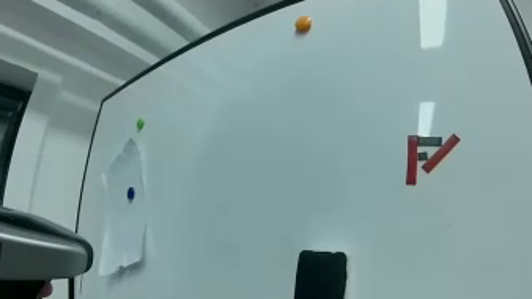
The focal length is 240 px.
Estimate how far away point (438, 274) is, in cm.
21.0
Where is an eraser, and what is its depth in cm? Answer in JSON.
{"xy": [321, 277], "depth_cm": 26.6}
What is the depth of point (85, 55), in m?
0.844
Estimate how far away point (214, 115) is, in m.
0.419
